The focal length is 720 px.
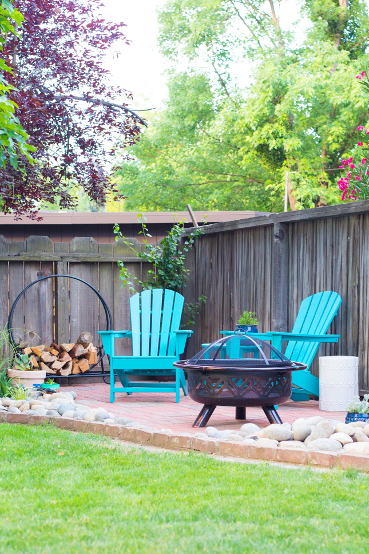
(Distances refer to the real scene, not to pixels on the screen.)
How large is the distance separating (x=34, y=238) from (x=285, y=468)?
4.76 meters

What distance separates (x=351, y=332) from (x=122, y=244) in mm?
3162

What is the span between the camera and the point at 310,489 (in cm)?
282

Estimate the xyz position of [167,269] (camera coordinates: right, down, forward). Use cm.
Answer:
(-18, -8, 765)

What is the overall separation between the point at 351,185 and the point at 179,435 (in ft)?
10.6

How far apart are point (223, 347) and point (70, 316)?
2057mm

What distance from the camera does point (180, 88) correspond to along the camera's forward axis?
17.6 metres

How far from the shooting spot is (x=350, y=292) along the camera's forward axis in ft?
17.9

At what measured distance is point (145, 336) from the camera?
639 centimetres

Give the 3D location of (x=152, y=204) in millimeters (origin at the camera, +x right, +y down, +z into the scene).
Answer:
(-809, -1835, 18238)

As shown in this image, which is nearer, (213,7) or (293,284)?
(293,284)

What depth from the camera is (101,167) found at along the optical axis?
7.00 m

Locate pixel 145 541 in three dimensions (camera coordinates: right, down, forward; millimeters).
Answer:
(-120, 806, 2204)

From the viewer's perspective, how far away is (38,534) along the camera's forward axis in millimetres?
2290

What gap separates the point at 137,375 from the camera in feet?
21.2

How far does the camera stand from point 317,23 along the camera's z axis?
638 inches

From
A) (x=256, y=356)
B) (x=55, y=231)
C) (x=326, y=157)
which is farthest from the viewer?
(x=326, y=157)

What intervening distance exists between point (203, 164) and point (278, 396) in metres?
13.7

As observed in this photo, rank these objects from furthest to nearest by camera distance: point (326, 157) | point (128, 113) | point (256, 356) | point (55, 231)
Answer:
point (326, 157) > point (55, 231) > point (128, 113) > point (256, 356)

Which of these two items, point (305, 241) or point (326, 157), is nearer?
point (305, 241)

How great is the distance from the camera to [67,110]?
6671 millimetres

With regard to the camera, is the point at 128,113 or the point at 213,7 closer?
the point at 128,113

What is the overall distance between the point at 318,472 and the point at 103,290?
480 cm
